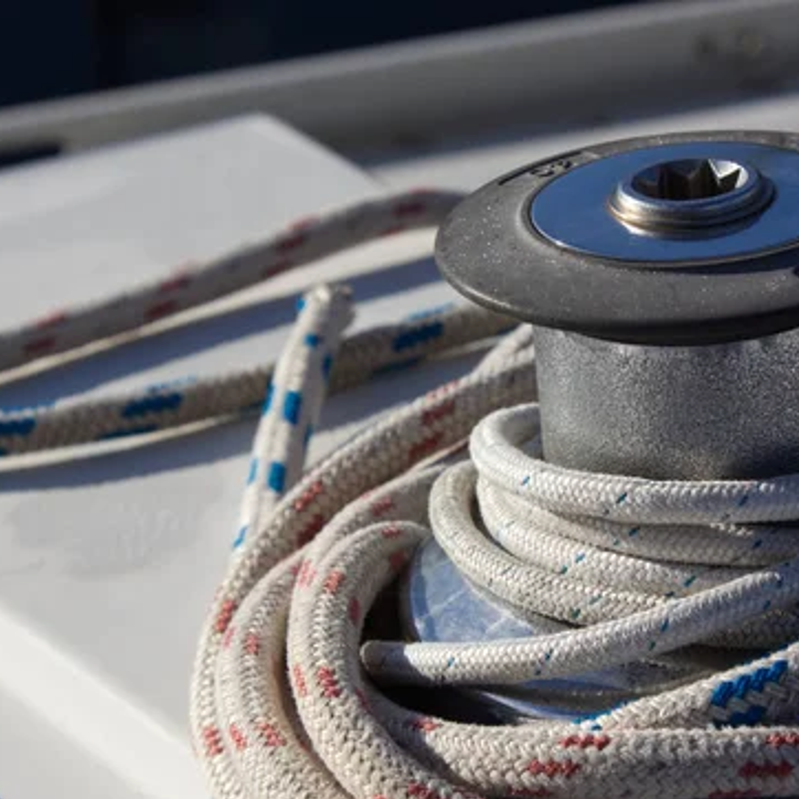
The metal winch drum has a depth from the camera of 636 mm.
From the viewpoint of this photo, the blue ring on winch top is 633 mm away.
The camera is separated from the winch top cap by 637 mm.
